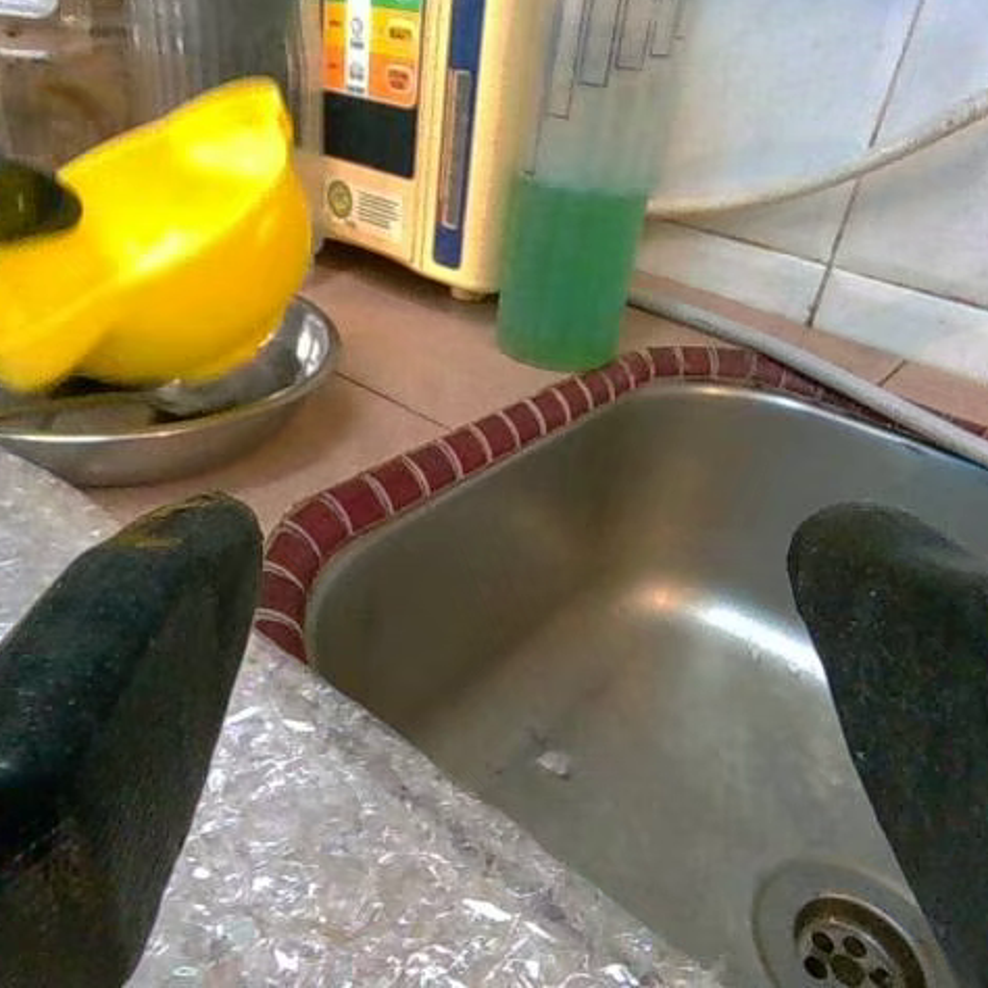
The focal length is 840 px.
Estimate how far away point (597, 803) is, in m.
0.38
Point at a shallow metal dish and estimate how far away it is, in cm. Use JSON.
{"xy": [126, 445], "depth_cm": 25.3}
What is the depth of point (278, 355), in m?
0.34
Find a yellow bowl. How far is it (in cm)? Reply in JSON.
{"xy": [182, 267], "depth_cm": 25.4}
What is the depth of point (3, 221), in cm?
27.1
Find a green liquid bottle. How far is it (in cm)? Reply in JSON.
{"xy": [570, 247], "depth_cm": 36.6}
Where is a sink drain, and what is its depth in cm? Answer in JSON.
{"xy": [834, 926], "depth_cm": 34.3}
